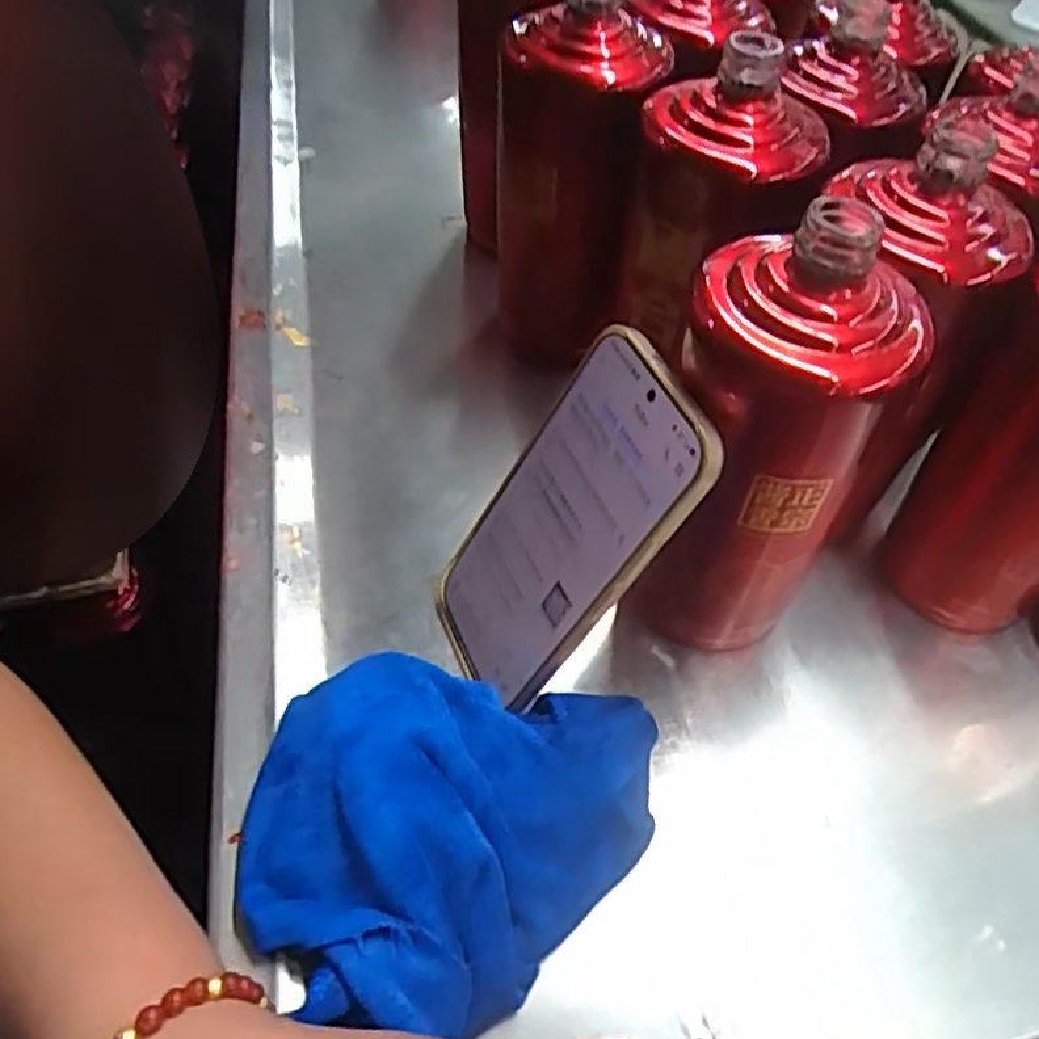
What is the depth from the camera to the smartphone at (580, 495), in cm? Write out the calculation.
Opposite edges: (680, 385), (457, 662)
Actual span across the line of sight ≈ 14.1 cm
Apparent span = sqrt((680 - 457)^2 + (662 - 385)^2) = 356 px
Focal length ≈ 820 px
Depth = focal length * actual span / apparent span = 820 * 14.1 / 356 = 32.5 cm
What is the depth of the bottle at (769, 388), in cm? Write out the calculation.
Opposite edges: (824, 194), (729, 650)
Actual span across the line of sight ≈ 18.5 cm
Apparent span = sqrt((824 - 729)^2 + (650 - 194)^2) = 466 px
Depth = focal length * actual span / apparent span = 820 * 18.5 / 466 = 32.6 cm
